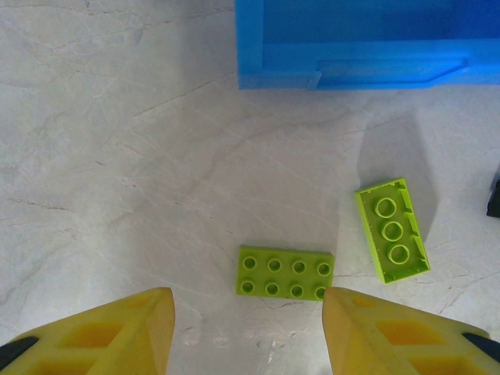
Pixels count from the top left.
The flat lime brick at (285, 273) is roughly 0.032 m across.
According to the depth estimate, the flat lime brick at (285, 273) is 0.200 m from the camera.
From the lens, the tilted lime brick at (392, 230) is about 0.199 m away.
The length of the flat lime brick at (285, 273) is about 0.062 m.
